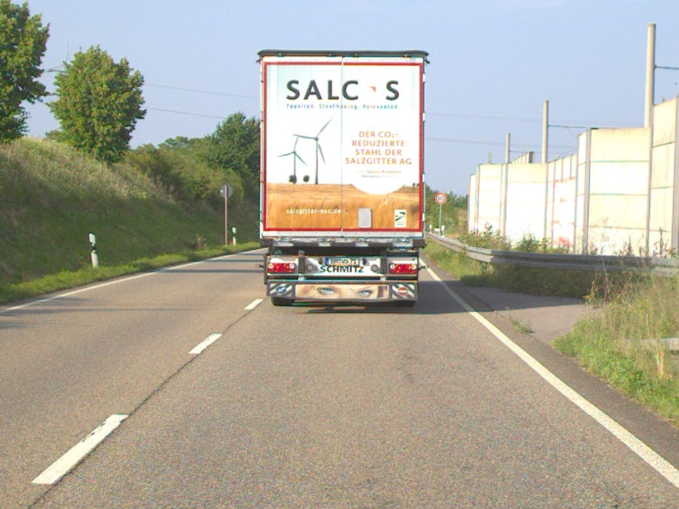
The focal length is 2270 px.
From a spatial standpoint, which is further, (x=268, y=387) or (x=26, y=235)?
(x=26, y=235)

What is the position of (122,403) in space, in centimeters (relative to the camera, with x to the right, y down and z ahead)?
(-172, 117, 1798)

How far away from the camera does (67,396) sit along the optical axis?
18565mm

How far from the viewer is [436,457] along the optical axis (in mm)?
14292

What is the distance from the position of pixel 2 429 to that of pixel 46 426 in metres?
0.34

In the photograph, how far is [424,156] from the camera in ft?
112

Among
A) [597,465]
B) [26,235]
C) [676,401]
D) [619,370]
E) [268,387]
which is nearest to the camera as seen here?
[597,465]

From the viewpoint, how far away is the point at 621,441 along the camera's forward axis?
15420 millimetres

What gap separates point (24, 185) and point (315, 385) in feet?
167

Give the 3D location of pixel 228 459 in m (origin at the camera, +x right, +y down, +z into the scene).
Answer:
(-0.70, 1.27, 14.20)

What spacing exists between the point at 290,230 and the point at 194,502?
72.8 feet

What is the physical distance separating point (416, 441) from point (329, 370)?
6.70 meters

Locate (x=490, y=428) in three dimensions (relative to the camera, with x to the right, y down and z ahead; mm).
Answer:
(1085, 1243, 16262)

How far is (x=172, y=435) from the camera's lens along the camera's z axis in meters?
15.5

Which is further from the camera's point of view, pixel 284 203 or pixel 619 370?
pixel 284 203

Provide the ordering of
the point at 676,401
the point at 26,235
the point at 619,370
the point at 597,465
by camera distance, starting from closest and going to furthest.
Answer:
the point at 597,465, the point at 676,401, the point at 619,370, the point at 26,235

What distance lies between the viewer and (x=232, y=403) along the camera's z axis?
18.2 m

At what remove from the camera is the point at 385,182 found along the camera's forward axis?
3402cm

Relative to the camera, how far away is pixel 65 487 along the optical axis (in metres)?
12.6

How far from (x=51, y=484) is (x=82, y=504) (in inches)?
34.1

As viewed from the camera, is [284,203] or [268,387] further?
[284,203]

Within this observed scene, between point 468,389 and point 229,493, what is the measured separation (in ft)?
24.9

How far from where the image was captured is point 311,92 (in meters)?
34.0
